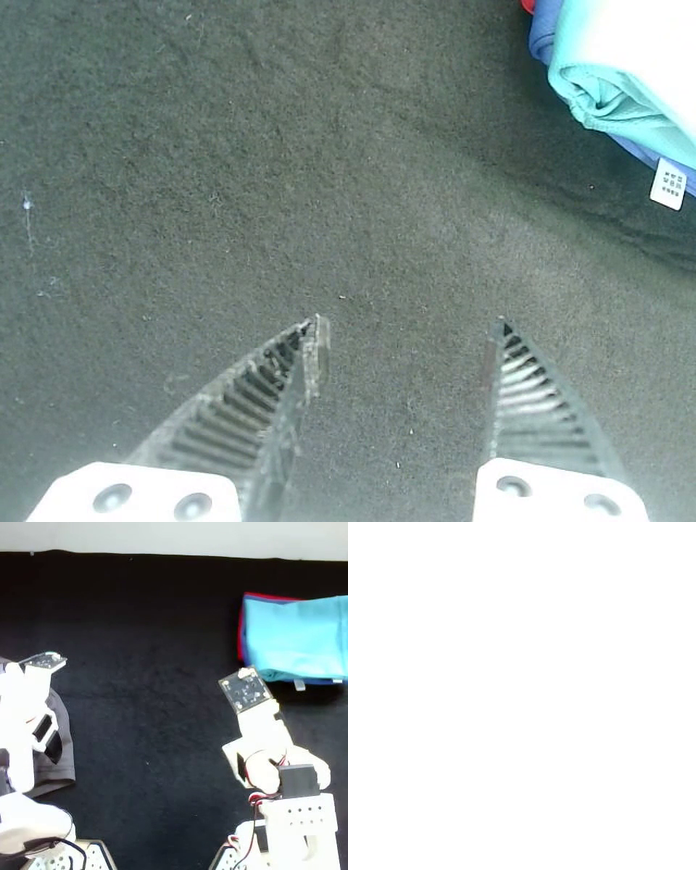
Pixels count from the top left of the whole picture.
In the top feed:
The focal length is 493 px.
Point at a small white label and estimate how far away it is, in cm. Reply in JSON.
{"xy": [671, 183], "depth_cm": 20.8}
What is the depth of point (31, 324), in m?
0.191
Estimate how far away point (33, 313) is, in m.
0.191
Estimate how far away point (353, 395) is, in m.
0.208
